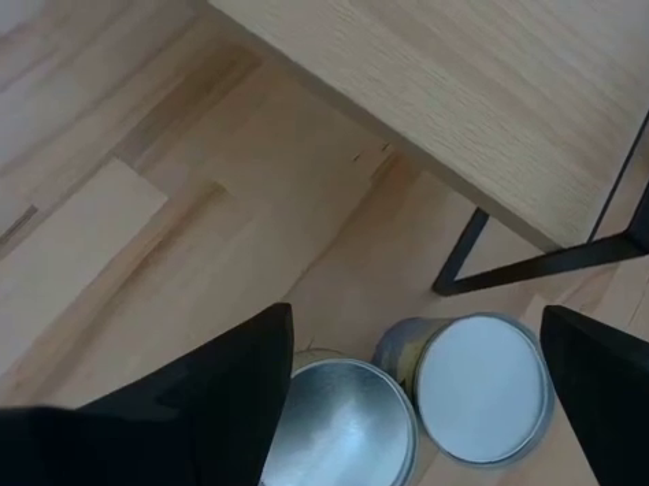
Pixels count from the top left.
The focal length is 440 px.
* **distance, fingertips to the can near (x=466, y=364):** 10 centimeters
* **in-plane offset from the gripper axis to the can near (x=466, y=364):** 3 centimeters to the right / 6 centimeters down
